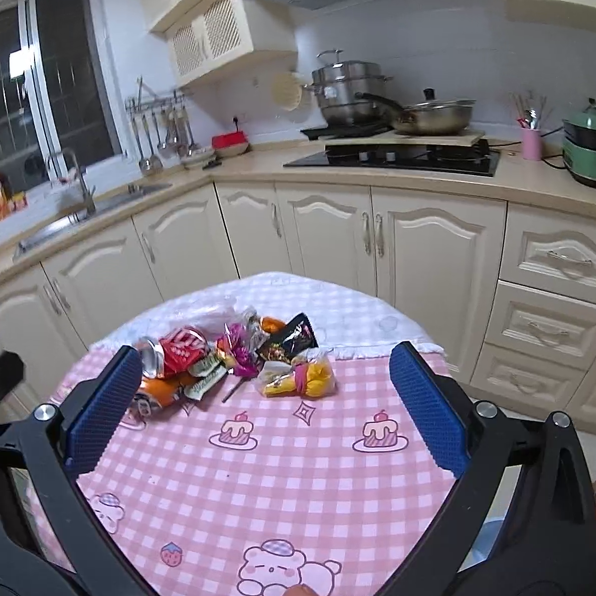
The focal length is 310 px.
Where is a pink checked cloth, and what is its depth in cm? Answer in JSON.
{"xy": [270, 510], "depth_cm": 21.2}
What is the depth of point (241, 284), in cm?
59.7
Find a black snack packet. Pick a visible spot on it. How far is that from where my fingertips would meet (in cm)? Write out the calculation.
Where the fingertips would meet: at (269, 344), depth ≈ 12.9 cm
Black snack packet: at (295, 335), depth ≈ 40.1 cm
Forward = object depth - fingertip depth = 40.1 - 12.9 = 27.2 cm
Right of the fingertips ≈ 3.7 cm
Down from the fingertips ≈ 6.5 cm
Total distance = sqrt(forward^2 + right^2 + down^2) = sqrt(27.2^2 + 3.7^2 + 6.5^2) = 28.2 cm
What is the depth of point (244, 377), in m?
0.379
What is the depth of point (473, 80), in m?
0.862
